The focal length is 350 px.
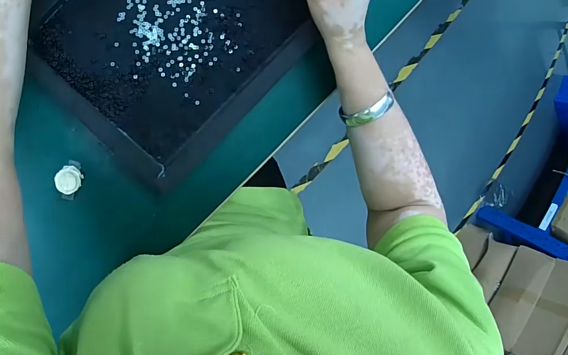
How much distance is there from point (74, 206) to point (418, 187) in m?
0.35

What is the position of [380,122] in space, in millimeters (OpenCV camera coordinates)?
(97, -54, 341)

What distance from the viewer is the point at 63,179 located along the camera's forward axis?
0.28 meters

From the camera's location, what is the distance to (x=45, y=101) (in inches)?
10.27

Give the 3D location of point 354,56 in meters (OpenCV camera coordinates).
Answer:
(0.069, -0.110, 0.310)

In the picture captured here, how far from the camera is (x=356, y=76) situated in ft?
1.05

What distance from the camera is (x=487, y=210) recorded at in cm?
176.0

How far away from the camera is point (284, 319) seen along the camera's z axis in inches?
8.54

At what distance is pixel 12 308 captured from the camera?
12.8 centimetres

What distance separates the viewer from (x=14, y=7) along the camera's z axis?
0.496 ft

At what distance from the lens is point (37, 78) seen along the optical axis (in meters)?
0.25

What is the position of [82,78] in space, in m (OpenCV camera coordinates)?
(-0.172, -0.092, 0.267)

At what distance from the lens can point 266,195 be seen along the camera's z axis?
0.49 m
